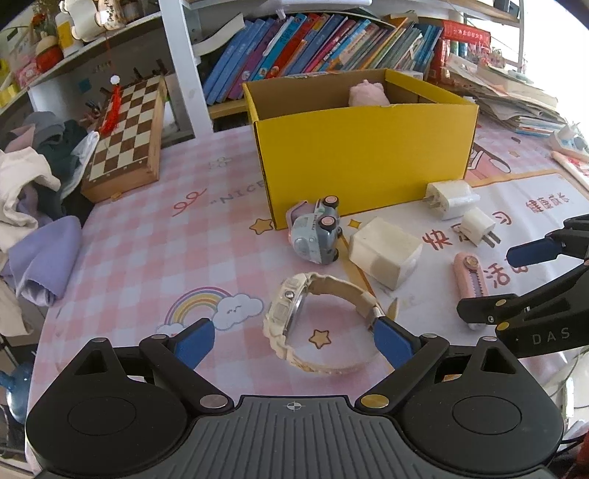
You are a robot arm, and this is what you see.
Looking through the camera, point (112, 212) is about 36cm away.
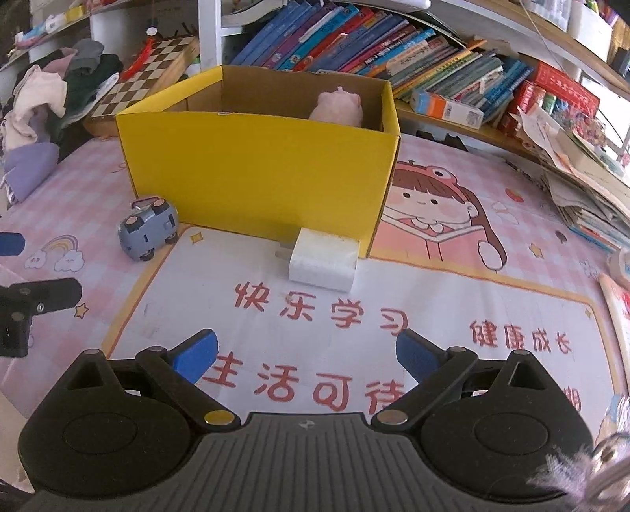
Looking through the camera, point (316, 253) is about 23cm away.
